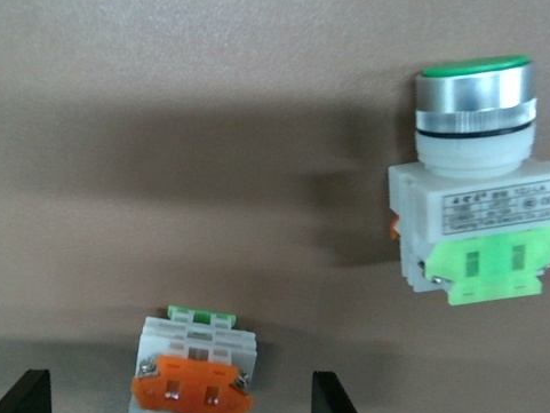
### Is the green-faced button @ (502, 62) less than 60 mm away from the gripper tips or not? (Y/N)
N

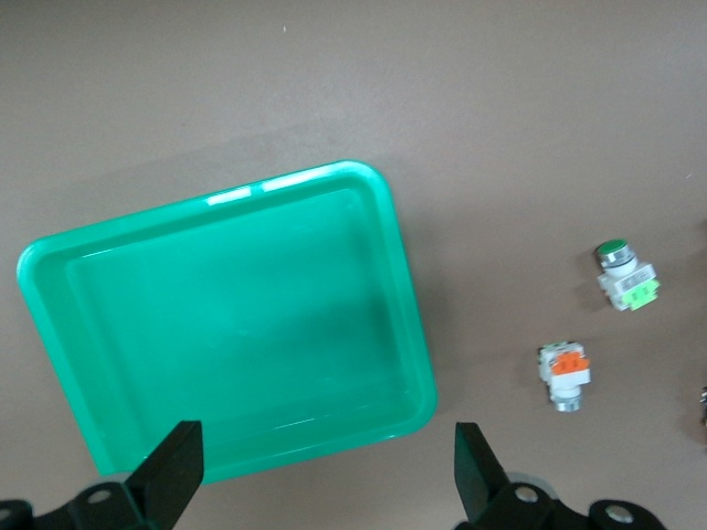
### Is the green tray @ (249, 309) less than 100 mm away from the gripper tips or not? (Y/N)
N

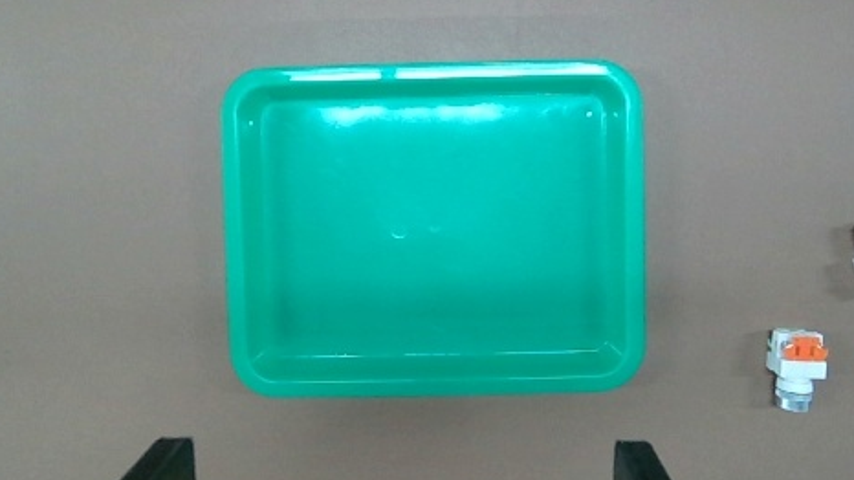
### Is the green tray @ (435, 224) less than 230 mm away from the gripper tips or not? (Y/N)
N

